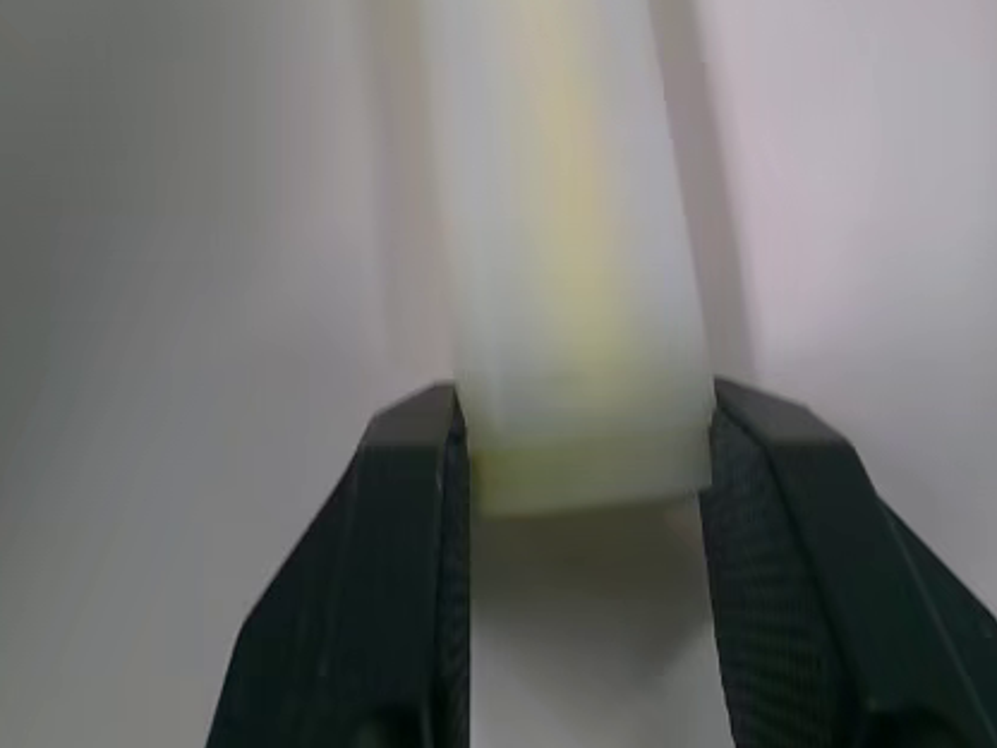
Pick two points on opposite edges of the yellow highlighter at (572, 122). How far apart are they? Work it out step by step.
True size ≈ 2.3 cm
Endpoints: (432, 139), (665, 111)
Size in pixels = sqrt((665 - 432)^2 + (139 - 111)^2) = 235 px
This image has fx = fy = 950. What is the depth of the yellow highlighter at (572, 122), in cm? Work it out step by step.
Depth = focal length * true size / size in pixels = 950 * 2.3 / 235 = 9.3 cm
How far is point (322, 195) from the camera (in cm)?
12.0
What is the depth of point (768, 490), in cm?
7.2
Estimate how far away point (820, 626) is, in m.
0.06
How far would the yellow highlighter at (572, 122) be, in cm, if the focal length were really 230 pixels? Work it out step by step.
Depth = focal length * true size / size in pixels = 230 * 2.3 / 235 = 2.3 cm
